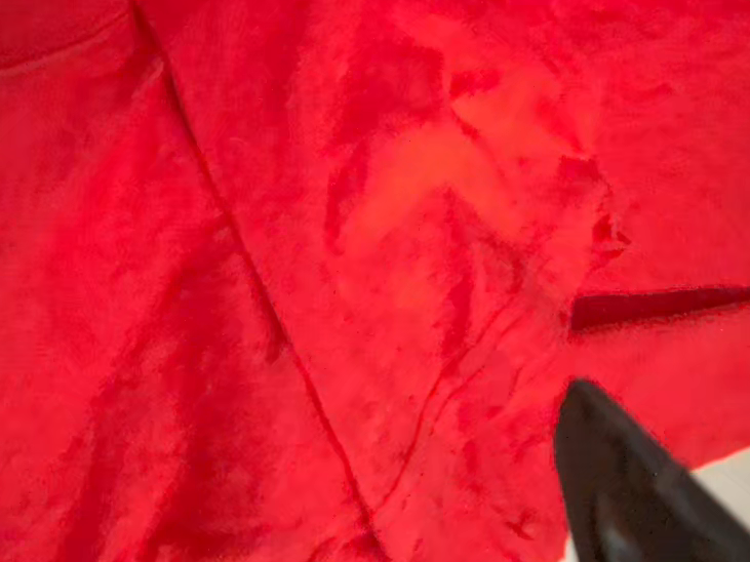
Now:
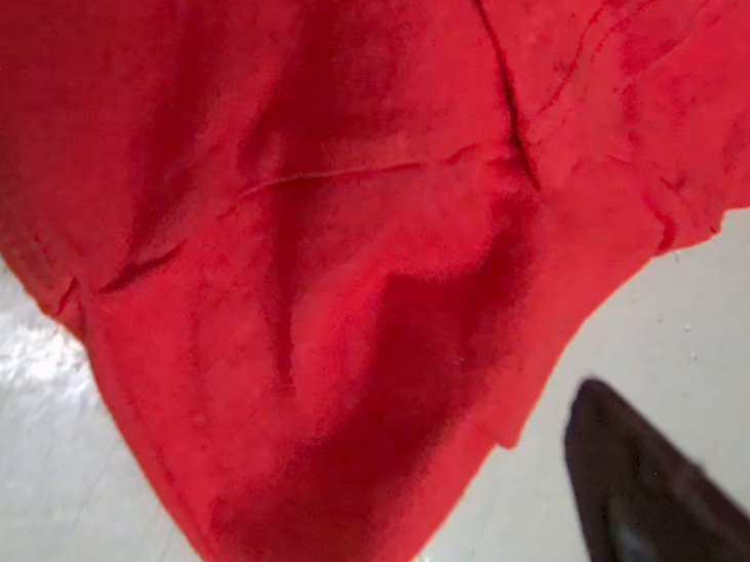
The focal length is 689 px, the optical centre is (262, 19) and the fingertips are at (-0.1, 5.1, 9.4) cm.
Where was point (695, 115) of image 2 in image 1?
[531, 454]
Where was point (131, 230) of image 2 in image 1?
out of view
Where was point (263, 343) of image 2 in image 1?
out of view
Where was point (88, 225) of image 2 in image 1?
out of view
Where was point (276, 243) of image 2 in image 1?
out of view
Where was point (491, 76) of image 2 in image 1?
[339, 480]
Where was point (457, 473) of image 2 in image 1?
out of view
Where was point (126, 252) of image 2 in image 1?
out of view
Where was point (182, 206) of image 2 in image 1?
out of view
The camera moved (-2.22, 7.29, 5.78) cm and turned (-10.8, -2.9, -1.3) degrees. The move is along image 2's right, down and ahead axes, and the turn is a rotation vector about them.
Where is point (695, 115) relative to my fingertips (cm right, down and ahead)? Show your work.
In image 1: (531, 454)
Lens distortion: small, but non-square pixels can throw off triangulation
Estimated depth ≈ 21.0 cm
Right of the camera ≈ 13.3 cm
Down from the camera ≈ 2.8 cm
Offset = (right, down, depth) − fingertips = (13.3, 2.8, 21.0) − (-0.1, 5.1, 9.4) = (13.4, -2.3, 11.6) cm
Between the fingers? no
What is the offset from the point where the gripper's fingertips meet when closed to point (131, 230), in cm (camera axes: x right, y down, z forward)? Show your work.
In image 1: out of view, so can't triangulate
Estimated depth ≈ 14.3 cm
Right of the camera ≈ -2.7 cm
Down from the camera ≈ 4.1 cm
Offset = (right, down, depth) − fingertips = (-2.7, 4.1, 14.3) − (-0.1, 5.1, 9.4) = (-2.6, -1.0, 4.9) cm
Between the fingers? no
